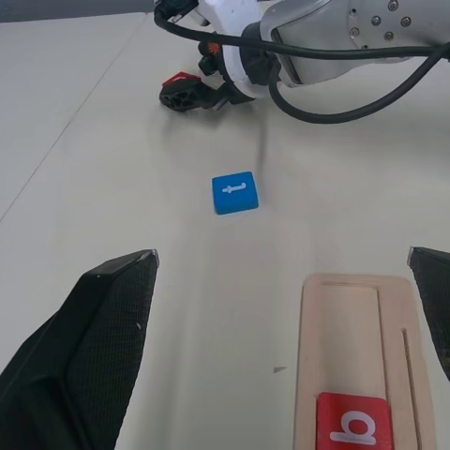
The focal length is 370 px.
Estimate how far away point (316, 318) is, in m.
0.225
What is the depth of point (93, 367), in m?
0.066
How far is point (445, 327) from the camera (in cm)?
8.3
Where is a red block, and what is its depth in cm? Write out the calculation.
Location: (353, 422)
Edges: (317, 421), (390, 421)
Size in pixels = 390 − 317 = 73 px
Physical size ≈ 3.6 cm
Depth = focal length × physical size / size in pixels = 370 × 3.6 / 73 = 18.2 cm
